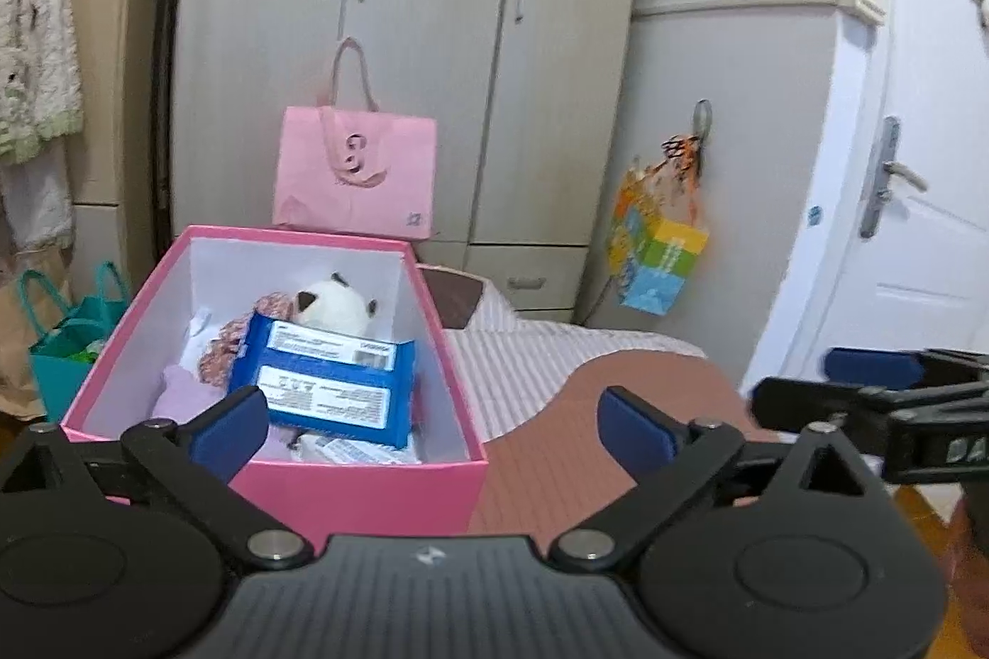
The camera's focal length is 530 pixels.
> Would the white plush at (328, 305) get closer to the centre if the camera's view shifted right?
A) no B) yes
A
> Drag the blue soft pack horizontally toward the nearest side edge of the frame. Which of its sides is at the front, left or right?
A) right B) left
B
